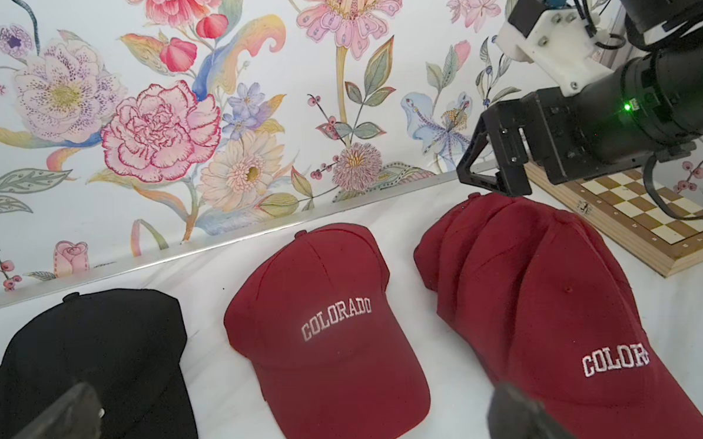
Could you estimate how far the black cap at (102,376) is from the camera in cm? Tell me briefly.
Roughly 33.6 cm from the viewpoint.

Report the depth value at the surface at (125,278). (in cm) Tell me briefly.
Roughly 50.7 cm from the viewpoint.

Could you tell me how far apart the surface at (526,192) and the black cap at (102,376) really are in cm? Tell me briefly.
Around 38.2 cm, point to point.

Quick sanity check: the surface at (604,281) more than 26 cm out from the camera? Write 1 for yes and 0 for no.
1

